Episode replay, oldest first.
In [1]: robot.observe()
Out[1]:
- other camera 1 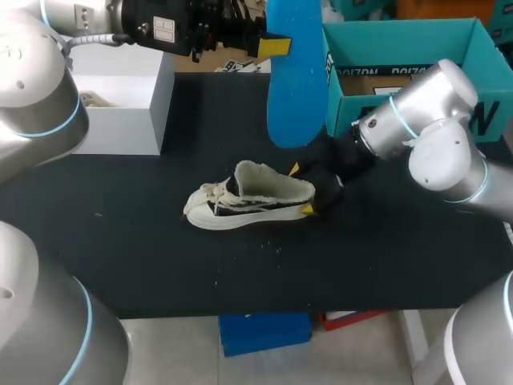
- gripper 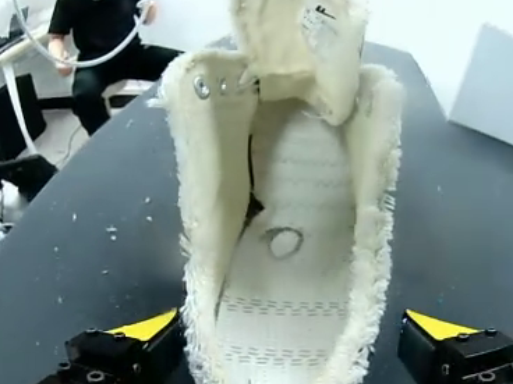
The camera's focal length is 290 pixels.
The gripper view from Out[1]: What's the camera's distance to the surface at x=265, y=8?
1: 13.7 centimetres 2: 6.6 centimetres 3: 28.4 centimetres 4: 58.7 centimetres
1
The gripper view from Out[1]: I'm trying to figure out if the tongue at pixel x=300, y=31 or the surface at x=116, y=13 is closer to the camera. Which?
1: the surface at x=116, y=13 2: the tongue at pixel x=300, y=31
2
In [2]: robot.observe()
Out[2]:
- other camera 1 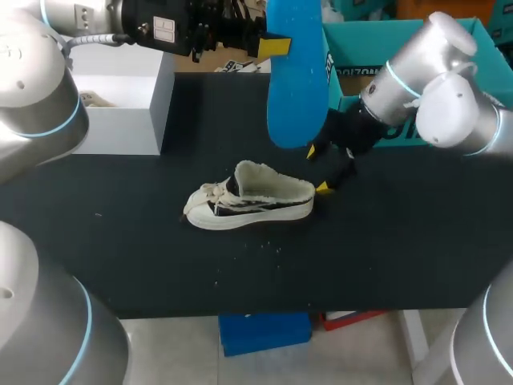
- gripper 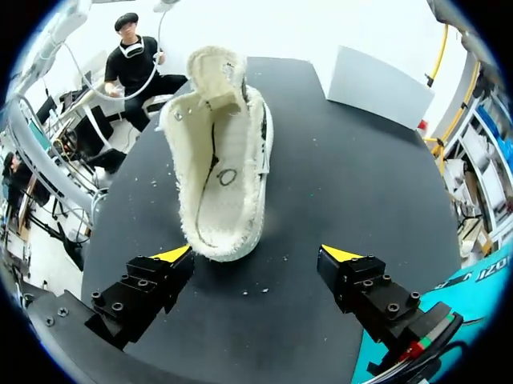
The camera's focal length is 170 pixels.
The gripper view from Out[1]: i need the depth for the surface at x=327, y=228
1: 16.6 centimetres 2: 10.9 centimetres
1
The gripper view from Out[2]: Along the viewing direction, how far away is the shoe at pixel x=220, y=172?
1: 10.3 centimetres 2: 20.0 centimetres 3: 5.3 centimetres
2
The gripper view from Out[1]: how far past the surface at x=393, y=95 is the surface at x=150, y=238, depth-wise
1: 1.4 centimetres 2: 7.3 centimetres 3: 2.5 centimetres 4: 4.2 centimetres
2
